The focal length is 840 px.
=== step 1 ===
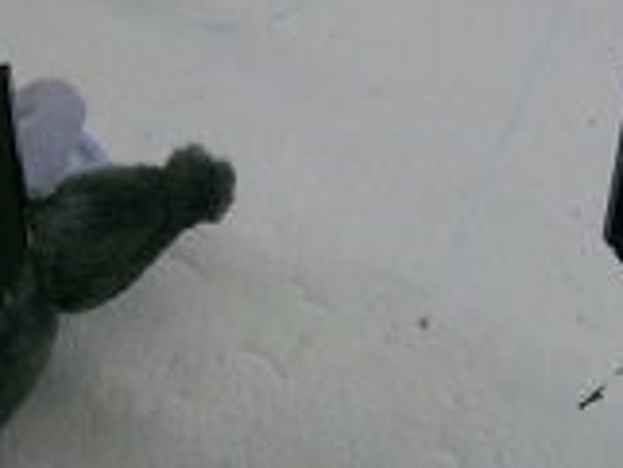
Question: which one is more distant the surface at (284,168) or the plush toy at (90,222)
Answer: surface at (284,168)

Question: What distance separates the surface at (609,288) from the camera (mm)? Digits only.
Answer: 212

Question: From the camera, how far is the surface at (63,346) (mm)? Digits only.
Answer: 182

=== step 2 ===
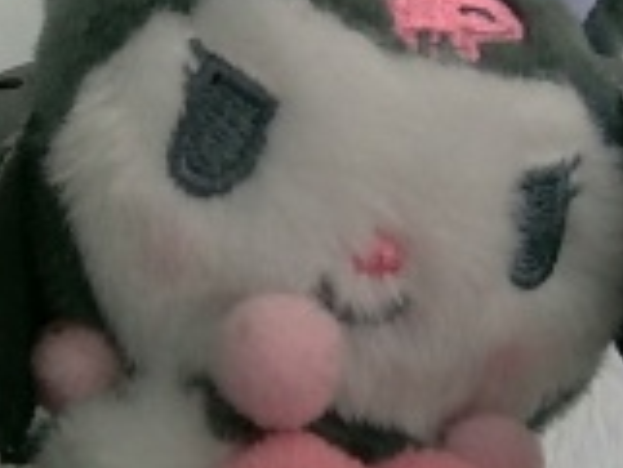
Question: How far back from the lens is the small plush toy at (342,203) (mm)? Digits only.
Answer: 75

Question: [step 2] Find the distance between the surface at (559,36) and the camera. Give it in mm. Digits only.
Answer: 93

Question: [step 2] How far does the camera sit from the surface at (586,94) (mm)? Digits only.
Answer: 91

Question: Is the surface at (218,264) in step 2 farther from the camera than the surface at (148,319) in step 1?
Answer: No

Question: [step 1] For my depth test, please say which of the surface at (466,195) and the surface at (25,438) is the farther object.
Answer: surface at (466,195)

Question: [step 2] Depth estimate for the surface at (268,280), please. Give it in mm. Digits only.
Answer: 74

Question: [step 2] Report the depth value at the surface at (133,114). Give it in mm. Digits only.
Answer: 78

